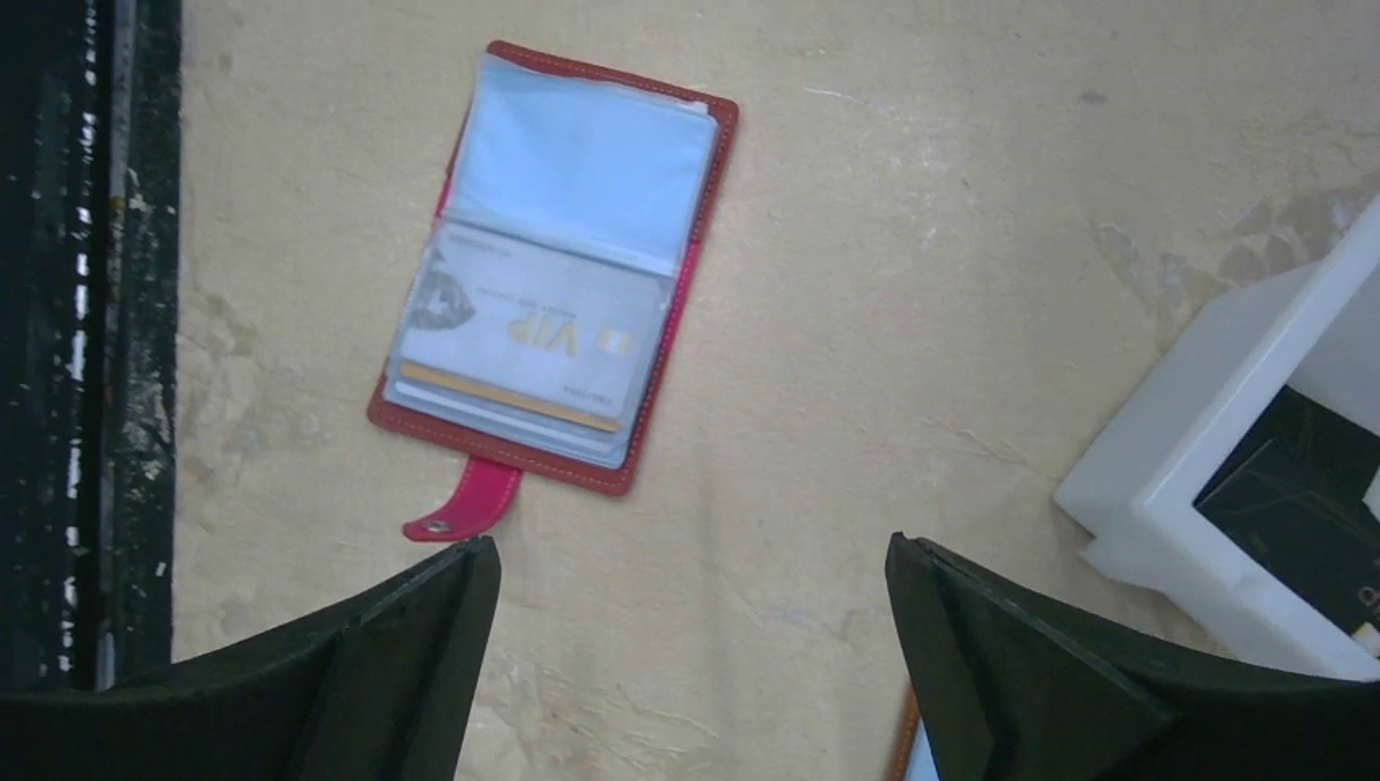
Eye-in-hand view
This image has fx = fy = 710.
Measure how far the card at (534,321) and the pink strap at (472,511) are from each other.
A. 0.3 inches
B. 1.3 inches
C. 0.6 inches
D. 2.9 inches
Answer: D
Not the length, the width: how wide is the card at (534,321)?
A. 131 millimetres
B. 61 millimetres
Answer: B
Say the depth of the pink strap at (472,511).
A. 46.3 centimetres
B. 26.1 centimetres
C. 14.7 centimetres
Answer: B
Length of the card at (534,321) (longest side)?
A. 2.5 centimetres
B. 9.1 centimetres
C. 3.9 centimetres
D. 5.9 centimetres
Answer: B
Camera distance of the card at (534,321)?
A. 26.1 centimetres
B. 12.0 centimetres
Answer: A
